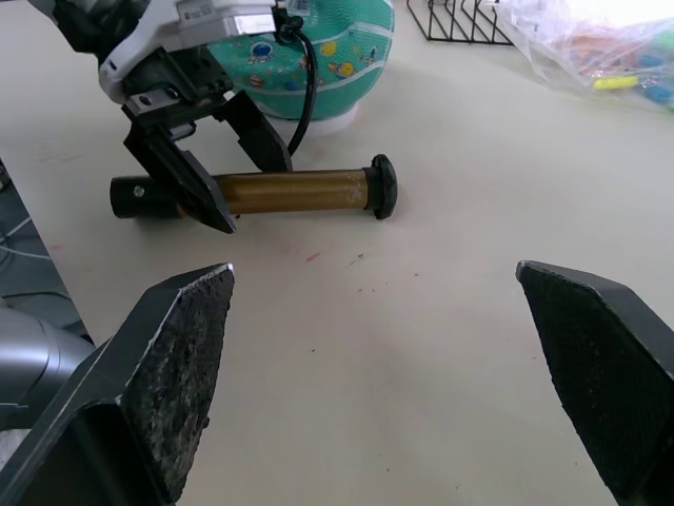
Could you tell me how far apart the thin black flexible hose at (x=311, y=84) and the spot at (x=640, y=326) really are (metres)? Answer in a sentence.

The vector from the thin black flexible hose at (x=311, y=84) to the spot at (x=640, y=326) has a length of 0.278 metres.

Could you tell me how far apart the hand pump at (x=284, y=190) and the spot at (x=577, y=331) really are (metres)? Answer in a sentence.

The vector from the hand pump at (x=284, y=190) to the spot at (x=577, y=331) has a length of 0.220 metres.

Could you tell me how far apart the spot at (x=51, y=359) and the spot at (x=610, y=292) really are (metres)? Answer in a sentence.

The vector from the spot at (x=51, y=359) to the spot at (x=610, y=292) has a length of 0.485 metres.

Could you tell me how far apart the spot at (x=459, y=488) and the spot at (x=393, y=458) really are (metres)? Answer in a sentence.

The vector from the spot at (x=459, y=488) to the spot at (x=393, y=458) has a length of 0.032 metres.

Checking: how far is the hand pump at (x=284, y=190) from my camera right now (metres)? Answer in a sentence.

The camera is separated from the hand pump at (x=284, y=190) by 0.275 metres.

